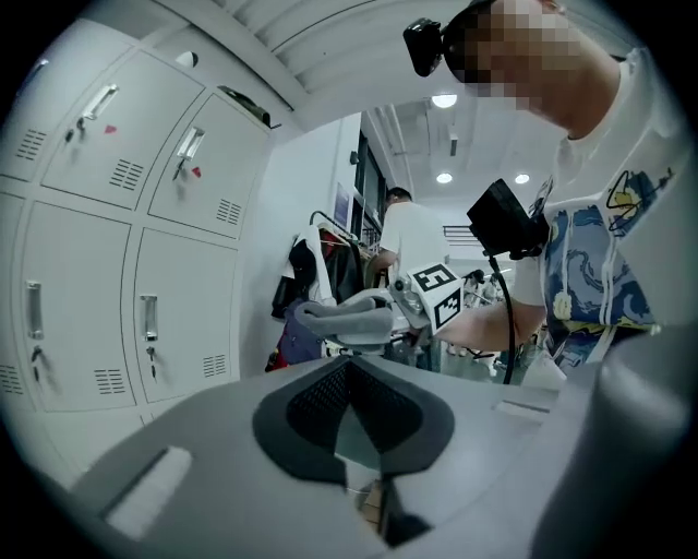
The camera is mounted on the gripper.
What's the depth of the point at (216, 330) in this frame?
About 38.5 centimetres
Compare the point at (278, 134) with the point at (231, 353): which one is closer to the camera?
The point at (231, 353)
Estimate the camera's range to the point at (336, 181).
About 182.8 centimetres
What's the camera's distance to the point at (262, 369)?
About 102.5 centimetres
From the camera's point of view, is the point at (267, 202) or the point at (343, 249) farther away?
The point at (343, 249)
